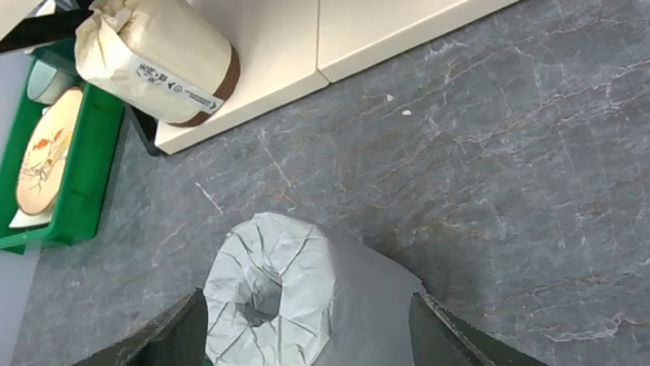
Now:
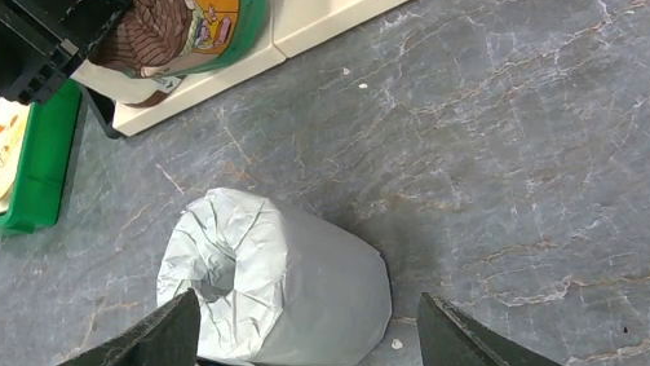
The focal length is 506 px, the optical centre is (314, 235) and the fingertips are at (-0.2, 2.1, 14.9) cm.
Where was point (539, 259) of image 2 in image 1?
[588, 294]
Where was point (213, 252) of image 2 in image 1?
[258, 276]
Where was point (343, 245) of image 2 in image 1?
[384, 272]
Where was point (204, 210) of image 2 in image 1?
[250, 233]
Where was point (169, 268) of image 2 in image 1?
[214, 290]
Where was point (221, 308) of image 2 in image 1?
[266, 333]
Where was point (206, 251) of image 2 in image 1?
[251, 275]
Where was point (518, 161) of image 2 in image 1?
[567, 193]
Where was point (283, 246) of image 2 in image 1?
[330, 274]
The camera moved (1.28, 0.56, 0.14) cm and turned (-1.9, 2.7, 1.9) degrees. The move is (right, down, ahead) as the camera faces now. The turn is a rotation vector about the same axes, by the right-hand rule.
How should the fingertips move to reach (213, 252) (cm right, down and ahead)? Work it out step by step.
Same point in image 1: (258, 276)
Lens distortion: small
With the camera's turn undone = (258, 276) rotated by (1.9, -2.7, -1.9) degrees = (235, 262)
Parallax in x = 235 - 213 = 22 px
Pixels from centre = 235 - 314 = -79 px
Depth = (focal length × move right - pixels from centre × move ahead) / parallax = (506 × 1.28 - (-79) × 0.14) / 22 = (647.68 - (-11.06)) / 22 = 658.74 / 22 = 29.9 cm
Right of the camera = (x - centre x) × depth / focal length = (213 - 314) × 29.9 / 506 = -6.0 cm
Down from the camera = (y - centre y) × depth / focal length = (252 - 235) × 29.9 / 506 = 1.0 cm
From the fingertips = (right, down, depth) - fingertips = (-6.0, 1.0, 29.9) - (-0.2, 2.1, 14.9) = (-5.8, -1.1, 15.0) cm
Between the fingers? no
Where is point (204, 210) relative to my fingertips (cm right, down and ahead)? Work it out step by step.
Same point in image 1: (250, 233)
Lens distortion: small
With the camera's turn undone = (250, 233) rotated by (1.9, -2.7, -1.9) degrees = (225, 219)
Parallax in x = 225 - 204 = 21 px
Pixels from centre = 225 - 314 = -89 px
Depth = (focal length × move right - pixels from centre × move ahead) / parallax = (506 × 1.28 - (-89) × 0.14) / 21 = (647.68 - (-12.46)) / 21 = 660.14 / 21 = 31.4 cm
Right of the camera = (x - centre x) × depth / focal length = (204 - 314) × 31.4 / 506 = -6.8 cm
Down from the camera = (y - centre y) × depth / focal length = (210 - 235) × 31.4 / 506 = -1.6 cm
From the fingertips = (right, down, depth) - fingertips = (-6.8, -1.6, 31.4) - (-0.2, 2.1, 14.9) = (-6.6, -3.7, 16.5) cm
Between the fingers? no
